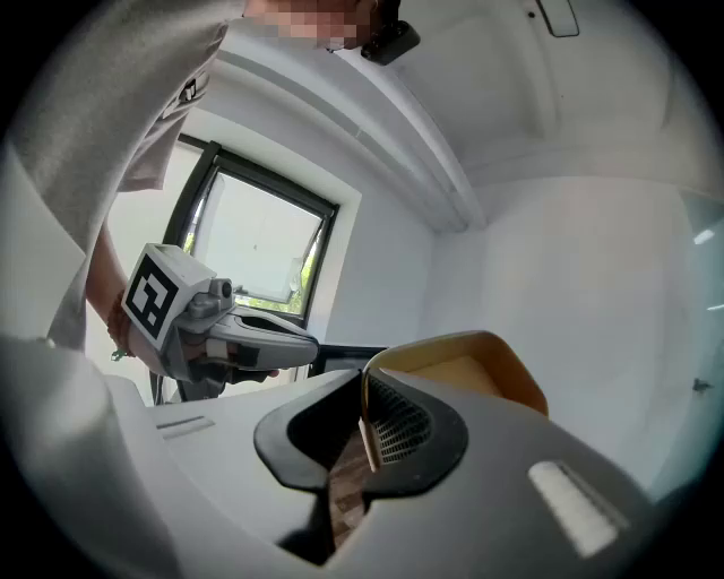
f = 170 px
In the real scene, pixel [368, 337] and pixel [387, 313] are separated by 23.4 cm, point to point.
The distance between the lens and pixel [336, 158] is 85.9 cm.
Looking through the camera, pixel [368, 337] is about 116.1 cm away.
